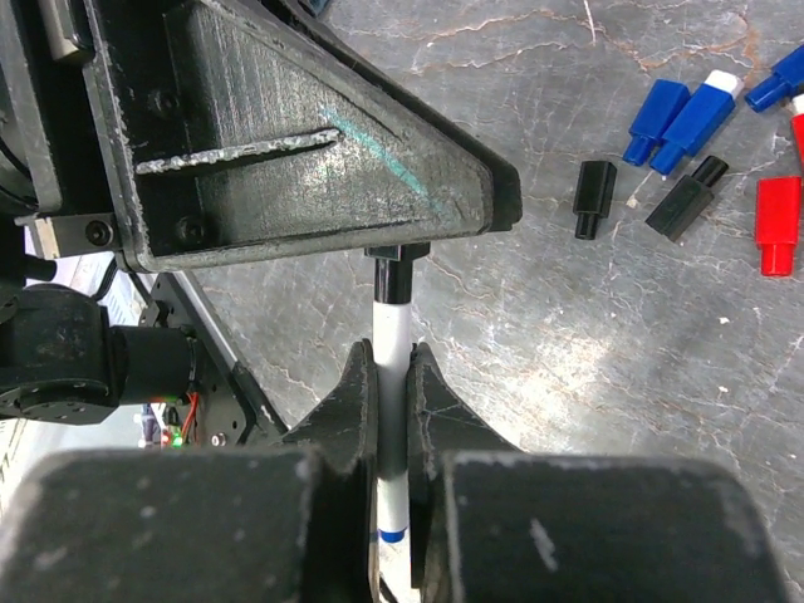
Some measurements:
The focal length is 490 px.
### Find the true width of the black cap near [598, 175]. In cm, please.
1.4 centimeters

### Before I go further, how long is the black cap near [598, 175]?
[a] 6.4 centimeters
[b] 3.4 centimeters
b

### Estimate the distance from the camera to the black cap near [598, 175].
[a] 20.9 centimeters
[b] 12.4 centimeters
a

